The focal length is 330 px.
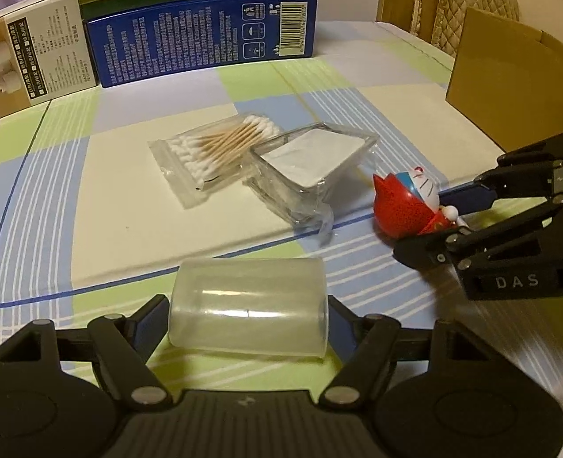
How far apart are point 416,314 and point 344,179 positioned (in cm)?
11.4

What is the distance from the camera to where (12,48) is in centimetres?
24.2

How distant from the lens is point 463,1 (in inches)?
21.30

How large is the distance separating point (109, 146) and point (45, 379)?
25.3cm

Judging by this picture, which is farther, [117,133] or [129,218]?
[117,133]

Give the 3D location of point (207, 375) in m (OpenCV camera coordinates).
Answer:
(-0.035, 0.072, 0.148)

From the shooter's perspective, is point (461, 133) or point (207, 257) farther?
point (461, 133)

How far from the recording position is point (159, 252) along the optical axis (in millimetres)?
193

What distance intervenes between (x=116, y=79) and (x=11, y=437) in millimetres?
396

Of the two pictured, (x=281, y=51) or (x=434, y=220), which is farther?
(x=281, y=51)

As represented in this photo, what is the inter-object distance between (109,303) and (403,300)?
0.170 meters

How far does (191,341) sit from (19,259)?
0.148 meters

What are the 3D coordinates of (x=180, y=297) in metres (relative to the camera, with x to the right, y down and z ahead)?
(-0.044, 0.031, 0.140)

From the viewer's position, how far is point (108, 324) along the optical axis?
8.8cm

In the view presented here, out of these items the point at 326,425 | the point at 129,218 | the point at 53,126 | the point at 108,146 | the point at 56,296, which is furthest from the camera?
the point at 53,126

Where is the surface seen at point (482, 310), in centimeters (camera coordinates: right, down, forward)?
(12.9, 5.2, 17.8)

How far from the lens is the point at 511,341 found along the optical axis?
0.534 ft

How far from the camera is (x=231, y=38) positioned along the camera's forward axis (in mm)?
348

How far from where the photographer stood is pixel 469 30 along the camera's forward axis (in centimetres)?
27.7

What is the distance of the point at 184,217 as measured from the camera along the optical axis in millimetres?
212

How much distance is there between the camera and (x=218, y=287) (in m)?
0.144

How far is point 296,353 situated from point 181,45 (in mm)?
354

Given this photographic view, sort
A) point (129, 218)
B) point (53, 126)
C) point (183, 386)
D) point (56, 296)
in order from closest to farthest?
1. point (183, 386)
2. point (56, 296)
3. point (129, 218)
4. point (53, 126)
